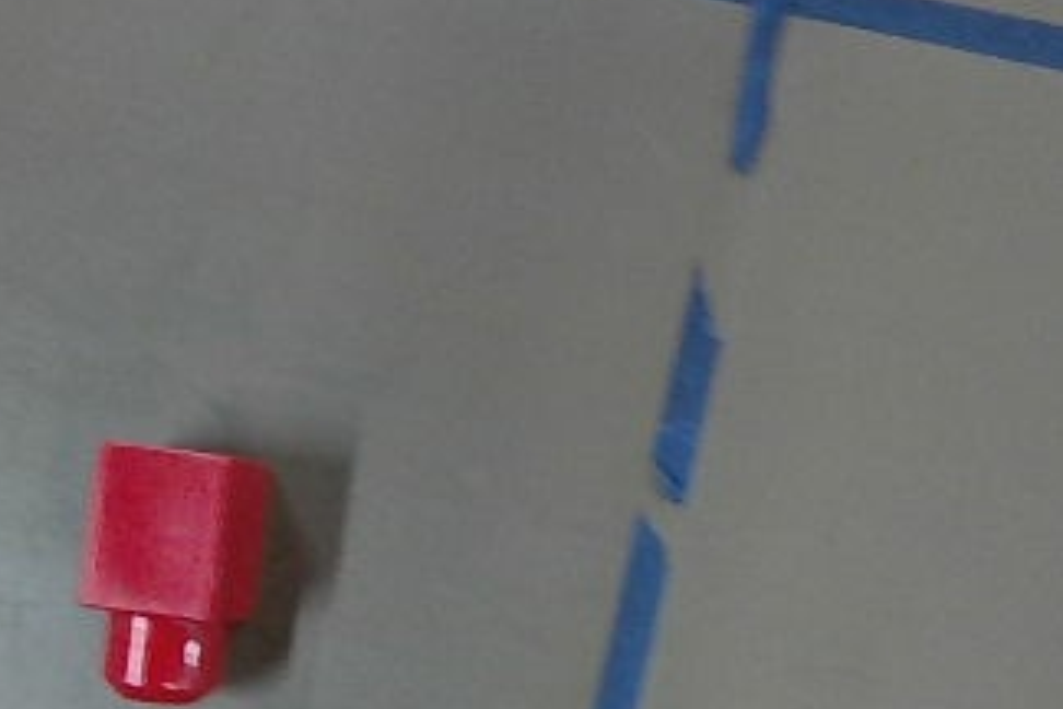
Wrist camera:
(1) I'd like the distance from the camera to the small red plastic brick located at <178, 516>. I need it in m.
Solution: Somewhere near 0.334 m.
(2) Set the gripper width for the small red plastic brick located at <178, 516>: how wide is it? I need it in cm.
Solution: Approximately 3.9 cm.
